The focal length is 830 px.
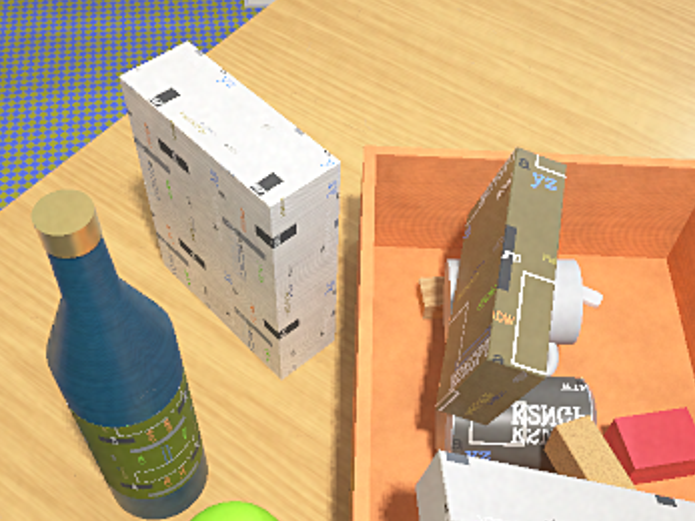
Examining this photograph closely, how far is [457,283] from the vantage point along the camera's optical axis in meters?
0.647

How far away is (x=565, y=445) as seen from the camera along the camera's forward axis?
556mm

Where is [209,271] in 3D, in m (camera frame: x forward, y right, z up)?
(0.684, -0.113, -0.009)

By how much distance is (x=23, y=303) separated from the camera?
2.420ft

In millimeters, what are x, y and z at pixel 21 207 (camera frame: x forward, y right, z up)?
(809, -315, 51)

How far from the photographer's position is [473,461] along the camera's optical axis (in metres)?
0.482

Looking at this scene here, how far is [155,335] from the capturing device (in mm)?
478

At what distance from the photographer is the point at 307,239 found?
0.586 m

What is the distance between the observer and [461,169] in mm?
708

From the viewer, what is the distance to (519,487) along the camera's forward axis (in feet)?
1.569

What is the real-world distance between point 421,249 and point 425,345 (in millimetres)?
108
